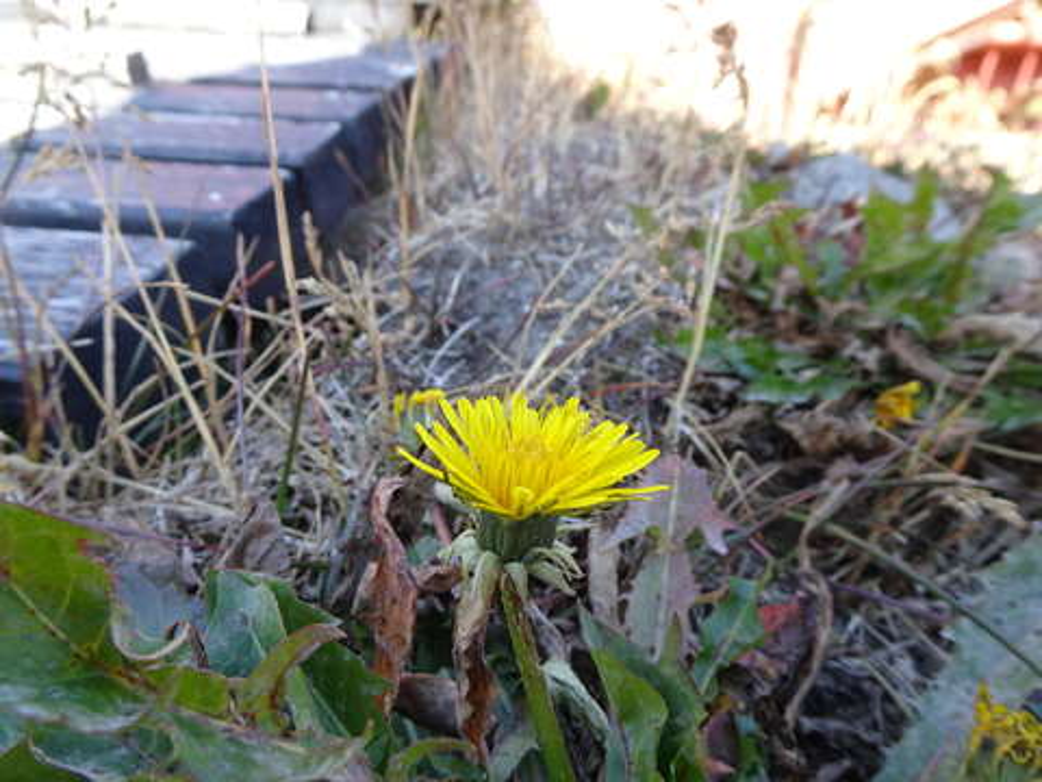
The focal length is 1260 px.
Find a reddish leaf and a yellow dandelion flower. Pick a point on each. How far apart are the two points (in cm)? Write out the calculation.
Reddish leaf: pixel (387, 596), depth ≈ 20.7 cm
Yellow dandelion flower: pixel (532, 457), depth ≈ 17.8 cm
Gap across the image ≈ 3.4 cm
Depth gap = 20.7 − 17.8 = 2.9 cm
Total distance = √(gap across the image² + depth gap²) = √(3.4² + 2.9²) = 4.5 cm
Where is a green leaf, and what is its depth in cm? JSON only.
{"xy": [333, 672], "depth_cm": 20.5}
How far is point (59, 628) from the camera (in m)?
0.190
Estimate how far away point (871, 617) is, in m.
0.292
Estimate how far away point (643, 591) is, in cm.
24.3
